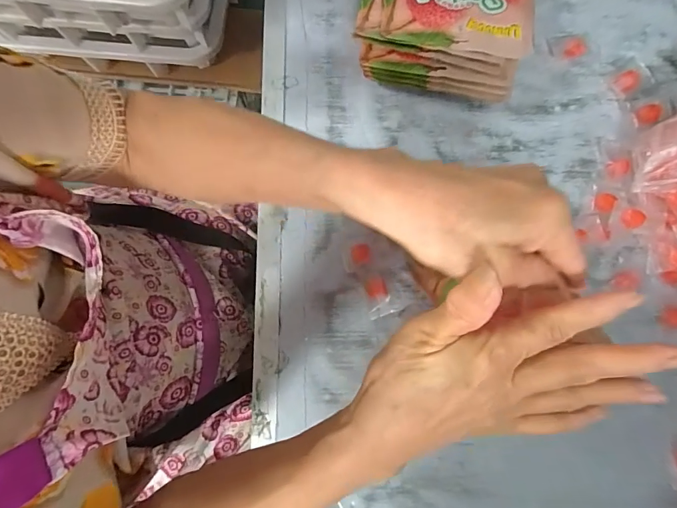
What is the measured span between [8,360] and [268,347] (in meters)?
0.216

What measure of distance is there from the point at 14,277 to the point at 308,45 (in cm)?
37.2

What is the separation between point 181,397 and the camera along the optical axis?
363 millimetres

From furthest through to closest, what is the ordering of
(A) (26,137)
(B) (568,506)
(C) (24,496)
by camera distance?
(B) (568,506) > (A) (26,137) > (C) (24,496)

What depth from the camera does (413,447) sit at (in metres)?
0.218

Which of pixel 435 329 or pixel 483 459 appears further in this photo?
pixel 483 459

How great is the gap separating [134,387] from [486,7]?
0.491m

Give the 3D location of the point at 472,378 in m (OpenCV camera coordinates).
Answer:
(0.071, 0.066, 0.203)

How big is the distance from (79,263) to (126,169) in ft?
0.246

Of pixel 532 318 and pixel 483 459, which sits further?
pixel 483 459

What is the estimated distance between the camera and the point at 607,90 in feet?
1.442

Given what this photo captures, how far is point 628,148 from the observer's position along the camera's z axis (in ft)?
1.391

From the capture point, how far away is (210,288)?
406 mm

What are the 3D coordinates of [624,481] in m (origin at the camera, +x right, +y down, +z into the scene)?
(0.273, 0.217, 0.365)

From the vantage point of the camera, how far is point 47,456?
0.199 m

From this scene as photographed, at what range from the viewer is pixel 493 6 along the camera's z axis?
0.401m

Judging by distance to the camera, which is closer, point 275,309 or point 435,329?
point 435,329

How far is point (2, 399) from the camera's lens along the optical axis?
0.669ft

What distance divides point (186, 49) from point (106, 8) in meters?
0.152

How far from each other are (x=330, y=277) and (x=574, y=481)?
305 millimetres

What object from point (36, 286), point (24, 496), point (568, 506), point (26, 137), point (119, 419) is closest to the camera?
point (24, 496)

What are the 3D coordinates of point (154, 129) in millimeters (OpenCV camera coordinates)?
(-119, -81, 248)

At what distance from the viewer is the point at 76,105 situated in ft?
0.722
